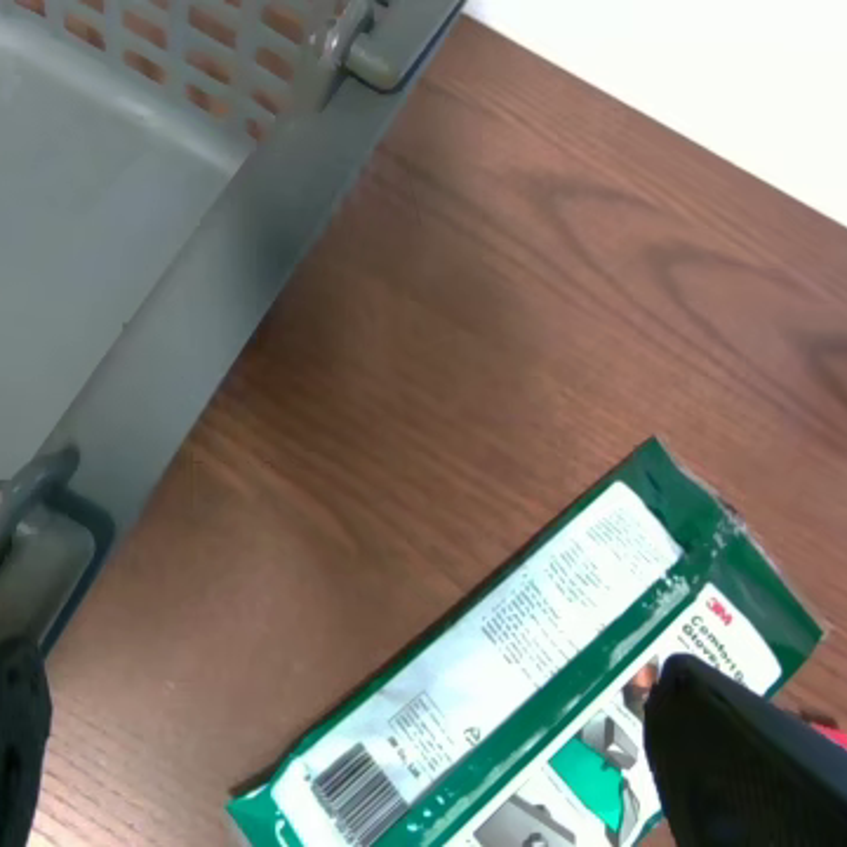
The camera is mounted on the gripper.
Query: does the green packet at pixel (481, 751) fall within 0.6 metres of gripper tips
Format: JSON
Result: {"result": true}
